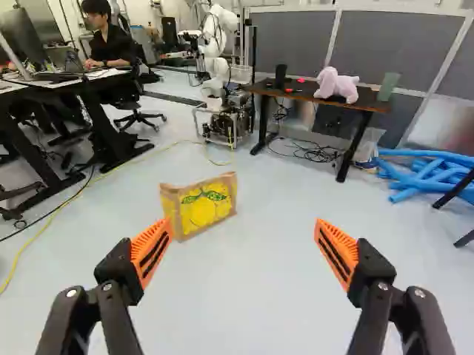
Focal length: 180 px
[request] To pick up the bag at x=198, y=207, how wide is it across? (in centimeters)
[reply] ~45.5 cm.
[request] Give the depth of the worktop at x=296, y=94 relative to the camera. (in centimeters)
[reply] ~136.7 cm.
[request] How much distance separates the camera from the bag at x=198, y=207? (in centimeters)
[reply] ~113.6 cm.
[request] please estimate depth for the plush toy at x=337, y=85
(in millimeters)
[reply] ~1213 mm.
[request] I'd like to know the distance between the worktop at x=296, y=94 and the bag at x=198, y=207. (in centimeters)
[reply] ~111.8 cm.
